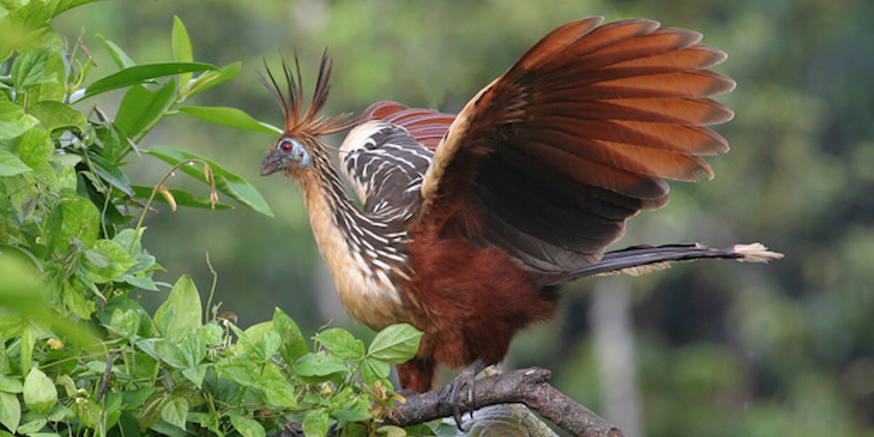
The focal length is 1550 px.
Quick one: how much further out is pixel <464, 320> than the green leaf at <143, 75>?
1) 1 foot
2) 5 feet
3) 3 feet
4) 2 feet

1

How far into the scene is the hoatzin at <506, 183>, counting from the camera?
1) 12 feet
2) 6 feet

2

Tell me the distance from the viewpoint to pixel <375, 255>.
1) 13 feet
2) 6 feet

2

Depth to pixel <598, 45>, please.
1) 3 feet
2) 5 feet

2

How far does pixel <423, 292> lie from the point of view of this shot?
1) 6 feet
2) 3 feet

1

